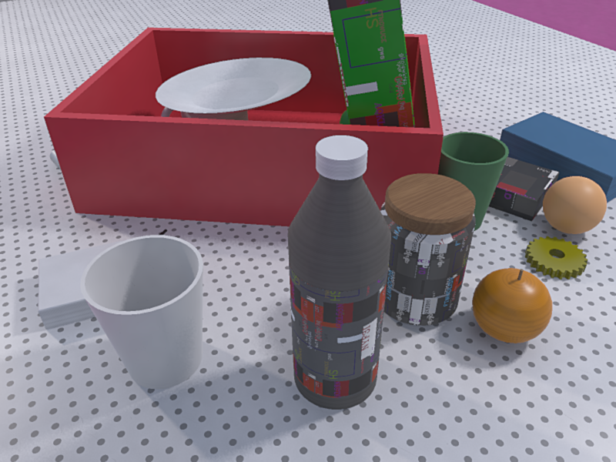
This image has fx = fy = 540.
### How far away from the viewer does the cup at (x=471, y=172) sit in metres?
0.532 m.

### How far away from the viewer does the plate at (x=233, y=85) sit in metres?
0.696 m.

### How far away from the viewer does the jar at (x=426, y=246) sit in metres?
0.421 m.

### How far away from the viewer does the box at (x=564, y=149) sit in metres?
0.651 m.

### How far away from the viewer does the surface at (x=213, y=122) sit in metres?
0.538 m.

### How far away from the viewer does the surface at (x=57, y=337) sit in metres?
0.475 m.

